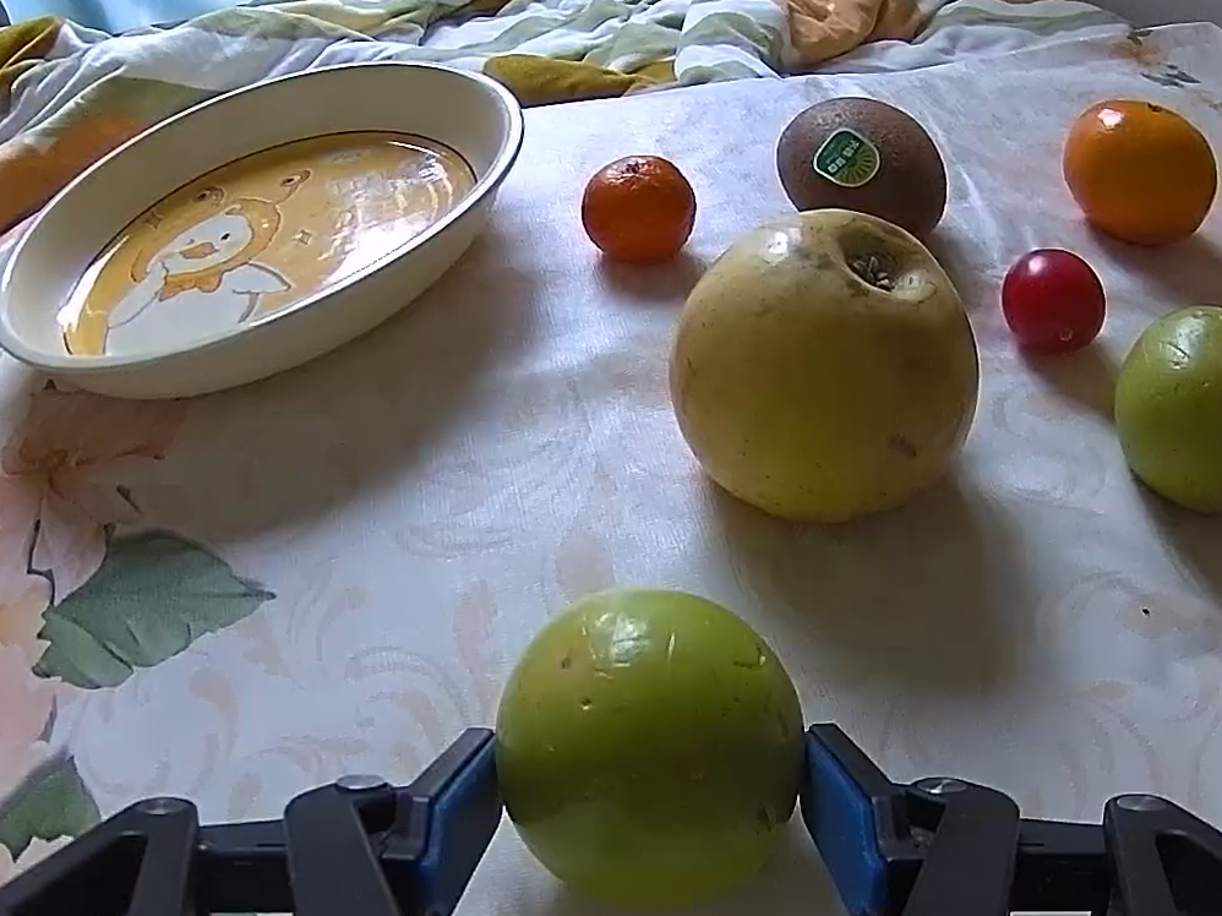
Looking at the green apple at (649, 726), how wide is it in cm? 4.4 cm
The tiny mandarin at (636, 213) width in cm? 3.4 cm
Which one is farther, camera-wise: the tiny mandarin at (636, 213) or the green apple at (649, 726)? the tiny mandarin
